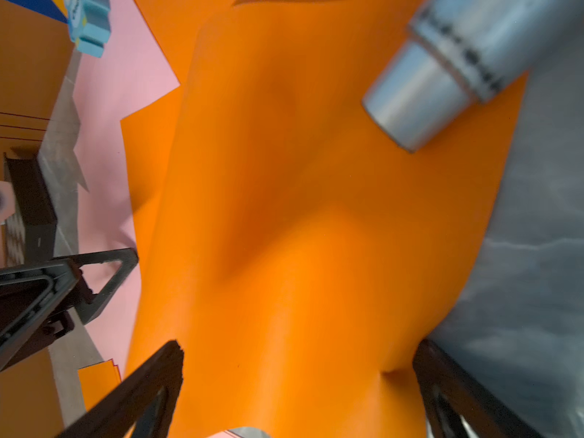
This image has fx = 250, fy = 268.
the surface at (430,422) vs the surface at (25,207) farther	The surface at (25,207)
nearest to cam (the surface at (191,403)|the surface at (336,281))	The surface at (336,281)
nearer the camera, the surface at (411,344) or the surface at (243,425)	The surface at (411,344)
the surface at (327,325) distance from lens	119 millimeters
